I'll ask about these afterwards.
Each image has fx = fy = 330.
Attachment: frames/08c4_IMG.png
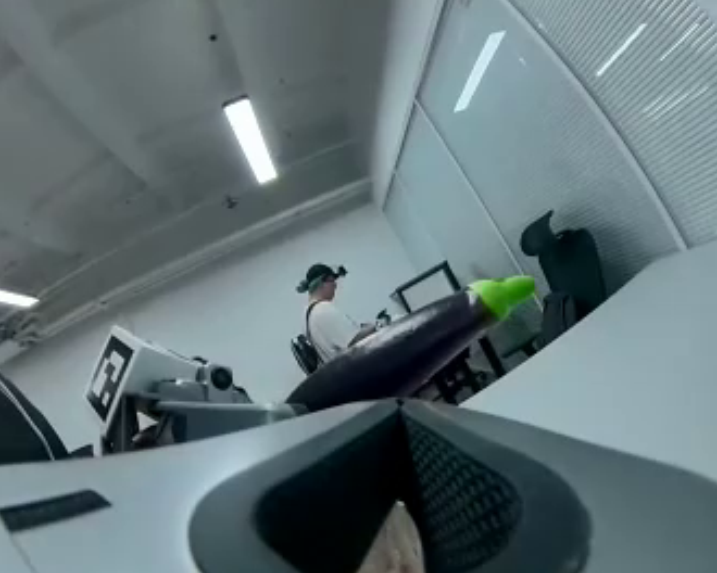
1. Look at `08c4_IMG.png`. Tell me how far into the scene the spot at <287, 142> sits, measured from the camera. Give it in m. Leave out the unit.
4.35
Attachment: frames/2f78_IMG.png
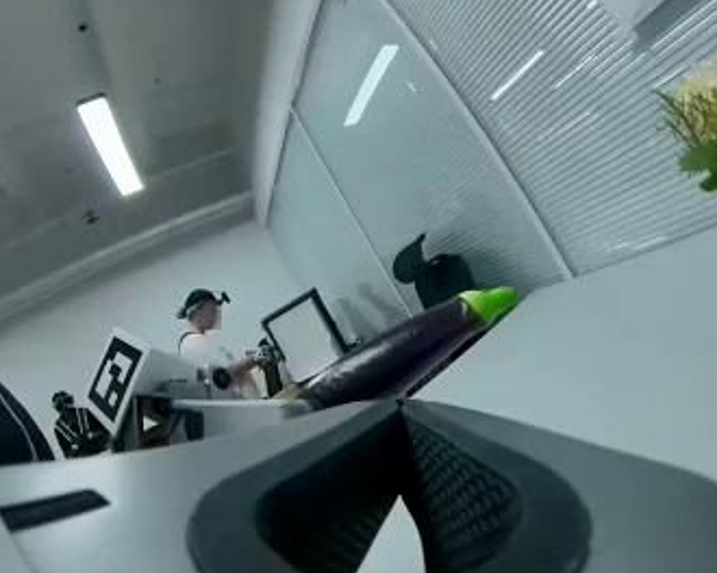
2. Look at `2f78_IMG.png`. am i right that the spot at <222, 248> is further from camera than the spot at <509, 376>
Yes.
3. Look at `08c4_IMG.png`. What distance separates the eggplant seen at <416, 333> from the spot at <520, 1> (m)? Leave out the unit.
1.66
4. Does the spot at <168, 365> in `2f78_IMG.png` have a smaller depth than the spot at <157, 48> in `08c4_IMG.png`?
Yes.
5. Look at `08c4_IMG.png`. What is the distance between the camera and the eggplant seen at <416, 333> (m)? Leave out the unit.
0.16
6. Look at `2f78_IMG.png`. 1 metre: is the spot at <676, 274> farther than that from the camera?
No.
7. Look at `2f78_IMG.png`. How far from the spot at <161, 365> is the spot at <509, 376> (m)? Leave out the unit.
0.66
